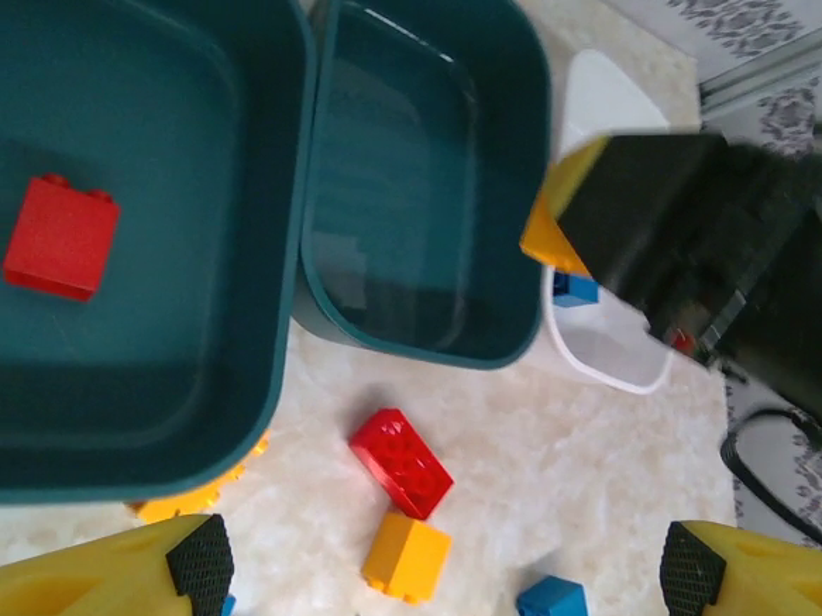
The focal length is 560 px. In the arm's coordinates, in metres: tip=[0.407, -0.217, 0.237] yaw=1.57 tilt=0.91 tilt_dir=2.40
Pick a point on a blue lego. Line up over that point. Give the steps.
Blue lego: at (553, 609)
Going straight down, the gripper lands at: (180, 482)
Gap right in the picture ≈ 0.259 m
Gap up in the picture ≈ -0.100 m
Picture right, in the arm's axes = (cos(yaw), sin(yaw)) = (cos(1.57), sin(1.57)) = (0.001, 1.000)
Picture up, in the arm's axes = (-sin(yaw), cos(yaw)) = (-1.000, 0.001)
Move = gap right × picture right + gap up × picture up = 0.259 × (0.001, 1.000) + (-0.100) × (-1.000, 0.001) = (0.100, 0.259) m
New position = tip + move = (0.407, -0.217) + (0.100, 0.259) = (0.507, 0.042) m
Length of the move = √(0.100² + 0.259²) = 0.278 m
Lined up already (within 0.02 m)? 0.278 ≥ 0.02, so no
